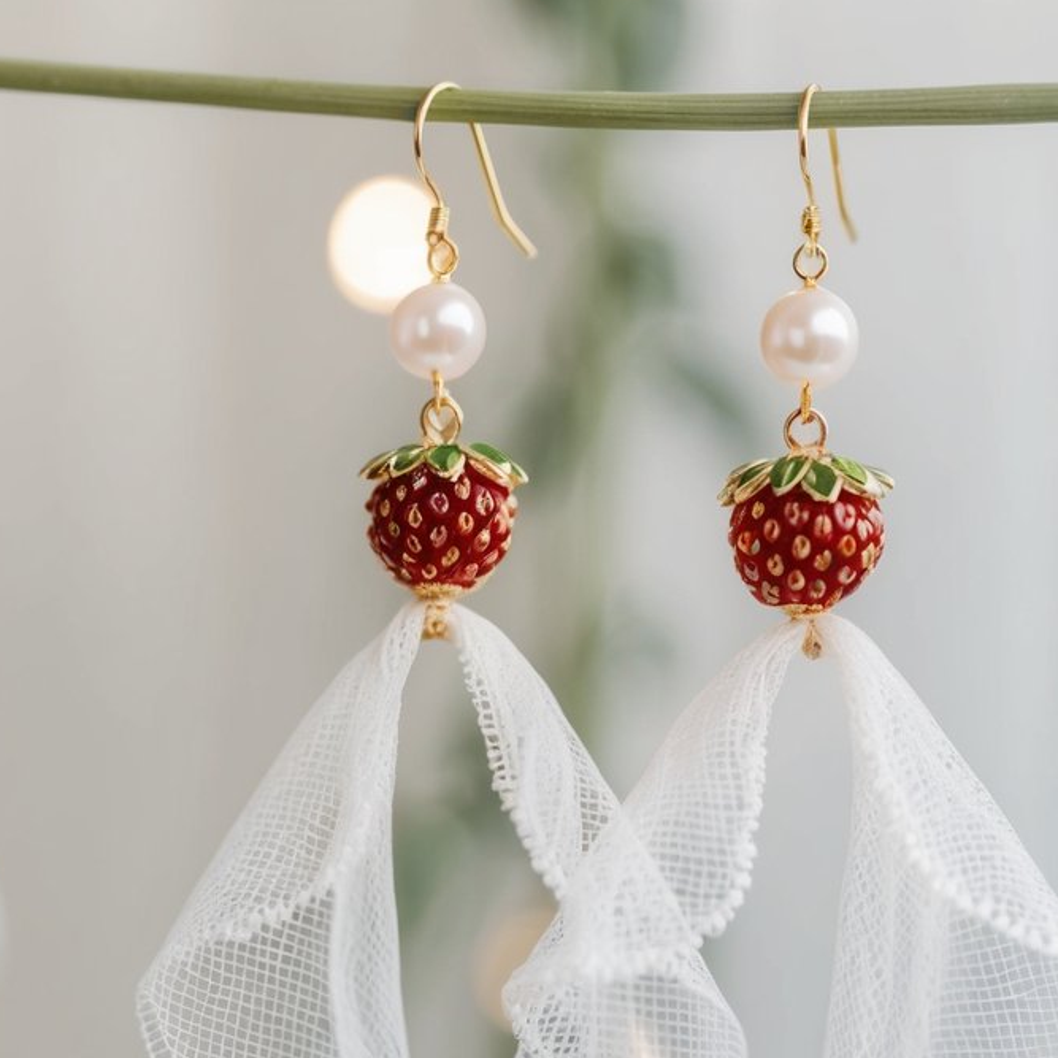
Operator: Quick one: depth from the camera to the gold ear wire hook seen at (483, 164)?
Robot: 18.9cm.
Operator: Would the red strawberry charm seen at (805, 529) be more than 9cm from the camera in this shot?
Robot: Yes.
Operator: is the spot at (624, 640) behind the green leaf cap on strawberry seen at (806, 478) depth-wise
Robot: Yes.
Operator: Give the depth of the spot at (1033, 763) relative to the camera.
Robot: 22.4cm.
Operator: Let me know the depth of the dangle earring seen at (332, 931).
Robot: 18.4cm.
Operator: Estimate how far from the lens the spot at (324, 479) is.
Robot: 22.9cm.
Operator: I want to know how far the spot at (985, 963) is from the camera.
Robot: 19.2cm.
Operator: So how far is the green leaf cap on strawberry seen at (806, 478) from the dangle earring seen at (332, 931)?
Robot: 4.7cm.
